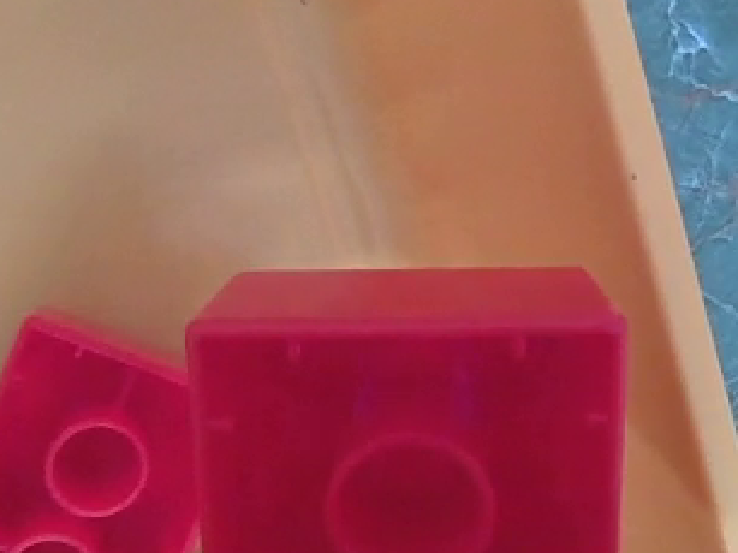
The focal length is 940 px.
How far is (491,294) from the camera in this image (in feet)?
0.241

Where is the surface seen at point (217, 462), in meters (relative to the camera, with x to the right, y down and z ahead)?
(-0.011, 0.014, 0.069)

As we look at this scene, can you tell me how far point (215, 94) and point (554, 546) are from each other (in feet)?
0.329

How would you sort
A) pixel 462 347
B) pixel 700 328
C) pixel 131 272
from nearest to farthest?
pixel 462 347 < pixel 700 328 < pixel 131 272

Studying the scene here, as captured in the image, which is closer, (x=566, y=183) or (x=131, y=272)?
(x=566, y=183)

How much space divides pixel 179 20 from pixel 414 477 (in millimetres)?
100

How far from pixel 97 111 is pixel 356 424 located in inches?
3.66

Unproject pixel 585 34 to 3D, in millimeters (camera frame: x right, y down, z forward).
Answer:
(23, -26, 100)

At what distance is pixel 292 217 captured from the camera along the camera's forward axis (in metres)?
0.152

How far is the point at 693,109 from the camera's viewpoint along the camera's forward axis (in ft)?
0.583

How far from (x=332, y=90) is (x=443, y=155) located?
0.084 feet

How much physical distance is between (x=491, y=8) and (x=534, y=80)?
0.036 ft

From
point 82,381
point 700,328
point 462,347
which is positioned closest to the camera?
point 462,347

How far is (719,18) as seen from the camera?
0.178 m

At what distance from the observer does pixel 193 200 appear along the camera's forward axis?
0.149 m

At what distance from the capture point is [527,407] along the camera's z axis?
0.067 meters

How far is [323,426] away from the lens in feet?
0.224

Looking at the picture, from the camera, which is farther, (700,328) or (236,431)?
(700,328)

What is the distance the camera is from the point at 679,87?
0.177 m

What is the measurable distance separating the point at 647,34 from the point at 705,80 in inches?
0.60

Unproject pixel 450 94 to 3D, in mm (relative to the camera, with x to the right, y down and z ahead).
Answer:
(11, -25, 128)

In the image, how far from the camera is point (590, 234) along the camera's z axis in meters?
0.111

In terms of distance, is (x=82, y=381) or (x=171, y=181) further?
(x=171, y=181)
